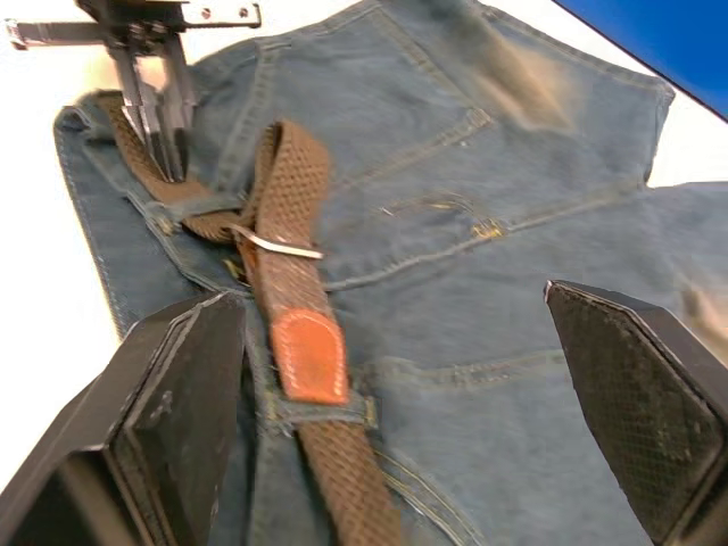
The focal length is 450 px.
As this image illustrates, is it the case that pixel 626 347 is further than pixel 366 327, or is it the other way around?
pixel 366 327

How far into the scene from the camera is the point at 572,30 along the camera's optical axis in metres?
0.409

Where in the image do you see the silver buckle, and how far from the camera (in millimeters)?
[276, 246], 205 millimeters

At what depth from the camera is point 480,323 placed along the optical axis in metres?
0.231

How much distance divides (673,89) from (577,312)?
395 millimetres

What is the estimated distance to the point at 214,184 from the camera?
250 millimetres

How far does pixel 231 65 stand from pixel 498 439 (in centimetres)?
27.2

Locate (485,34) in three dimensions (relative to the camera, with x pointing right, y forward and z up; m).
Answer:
(0.099, 0.364, 0.188)

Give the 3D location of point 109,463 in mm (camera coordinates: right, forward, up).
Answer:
(-31, 54, -24)

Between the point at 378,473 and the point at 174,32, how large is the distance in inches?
9.32

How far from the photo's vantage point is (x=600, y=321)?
0.080 metres

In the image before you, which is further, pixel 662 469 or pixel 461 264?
pixel 461 264

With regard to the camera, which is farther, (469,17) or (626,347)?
(469,17)

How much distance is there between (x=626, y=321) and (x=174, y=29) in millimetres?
250

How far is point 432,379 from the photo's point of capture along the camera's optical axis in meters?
0.211

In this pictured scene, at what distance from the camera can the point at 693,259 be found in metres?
0.272

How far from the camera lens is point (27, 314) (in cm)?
20.2

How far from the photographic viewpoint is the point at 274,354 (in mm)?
186
